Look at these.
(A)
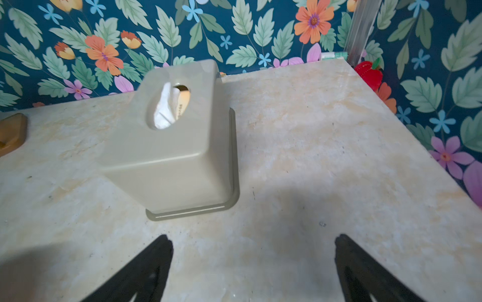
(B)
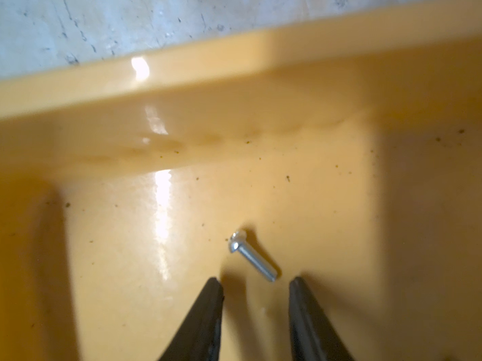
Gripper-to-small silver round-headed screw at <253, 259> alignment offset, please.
Correction is 4 mm to the right and 12 mm up.

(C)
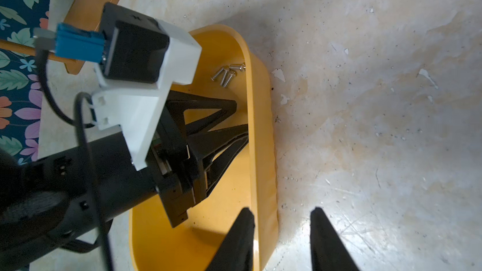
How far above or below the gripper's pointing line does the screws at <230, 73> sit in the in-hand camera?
You need 16 mm up.

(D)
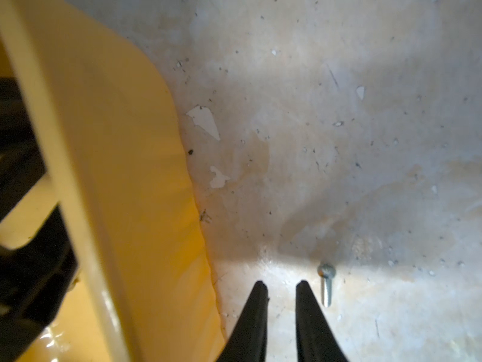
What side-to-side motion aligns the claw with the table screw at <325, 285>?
31 mm to the right or so.

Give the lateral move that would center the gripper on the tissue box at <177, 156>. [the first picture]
My estimate is 61 mm to the left.

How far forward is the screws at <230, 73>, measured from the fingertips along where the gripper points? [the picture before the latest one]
Approx. 178 mm.

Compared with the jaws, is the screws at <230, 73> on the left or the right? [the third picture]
Confirmed: left.

